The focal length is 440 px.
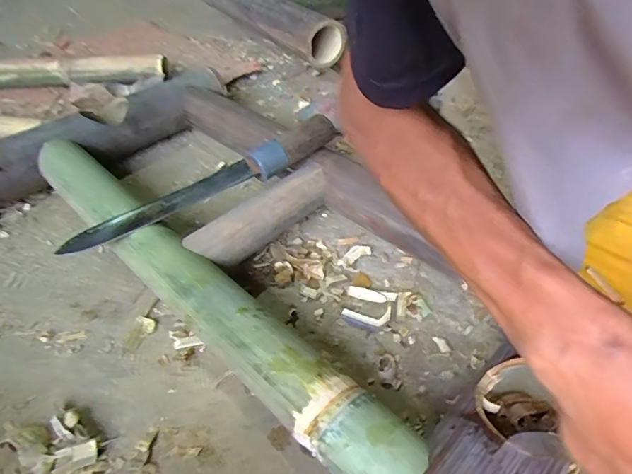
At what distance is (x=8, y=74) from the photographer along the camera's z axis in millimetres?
874

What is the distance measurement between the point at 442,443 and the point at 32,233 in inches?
21.11

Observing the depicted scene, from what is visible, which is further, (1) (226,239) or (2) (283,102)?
(2) (283,102)

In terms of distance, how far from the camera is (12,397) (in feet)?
1.30

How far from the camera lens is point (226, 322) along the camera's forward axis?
14.67 inches

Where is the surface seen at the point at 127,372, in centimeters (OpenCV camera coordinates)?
(-17.8, 12.8, 41.5)

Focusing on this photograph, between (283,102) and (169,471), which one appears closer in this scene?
(169,471)

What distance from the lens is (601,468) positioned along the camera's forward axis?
0.21 meters

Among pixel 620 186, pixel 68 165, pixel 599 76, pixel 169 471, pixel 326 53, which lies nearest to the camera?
pixel 599 76

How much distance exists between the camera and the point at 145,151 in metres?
0.68

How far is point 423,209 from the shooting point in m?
0.27

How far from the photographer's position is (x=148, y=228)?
45.3cm

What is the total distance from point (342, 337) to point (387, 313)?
0.169 ft

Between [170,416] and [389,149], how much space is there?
11.58 inches

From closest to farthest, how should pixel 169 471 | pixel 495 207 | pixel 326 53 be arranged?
pixel 495 207 < pixel 169 471 < pixel 326 53

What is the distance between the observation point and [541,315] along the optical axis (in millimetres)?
220

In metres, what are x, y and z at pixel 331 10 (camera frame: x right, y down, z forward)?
(0.028, -0.419, 0.815)

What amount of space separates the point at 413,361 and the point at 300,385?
0.444 ft

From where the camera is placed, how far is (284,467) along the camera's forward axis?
0.35 metres

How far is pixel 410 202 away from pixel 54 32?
114.7 centimetres

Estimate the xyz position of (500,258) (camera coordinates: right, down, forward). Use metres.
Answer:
(0.098, 0.012, 0.235)

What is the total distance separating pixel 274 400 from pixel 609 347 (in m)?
0.23

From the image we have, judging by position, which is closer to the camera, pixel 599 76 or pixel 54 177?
pixel 599 76
